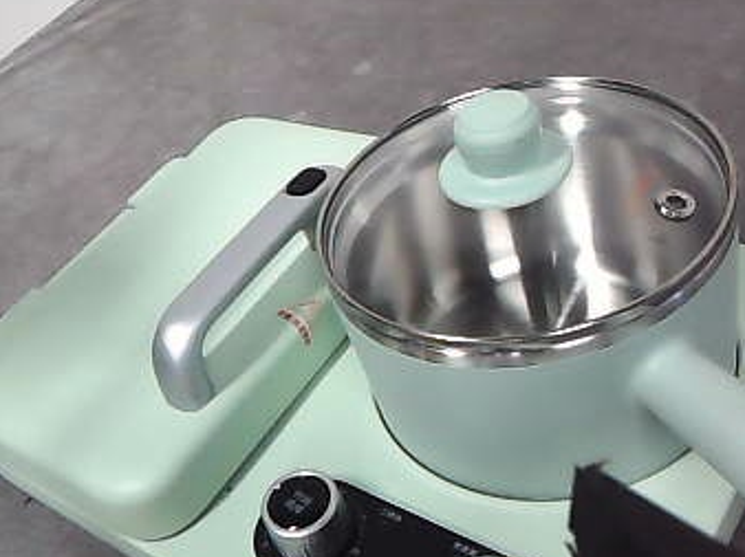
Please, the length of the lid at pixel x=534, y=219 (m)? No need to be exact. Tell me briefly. At full length, the lid at pixel x=534, y=219 measures close to 0.15 meters.
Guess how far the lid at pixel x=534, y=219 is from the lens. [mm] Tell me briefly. The estimated depth of the lid at pixel x=534, y=219 from the camera is 363 millimeters.
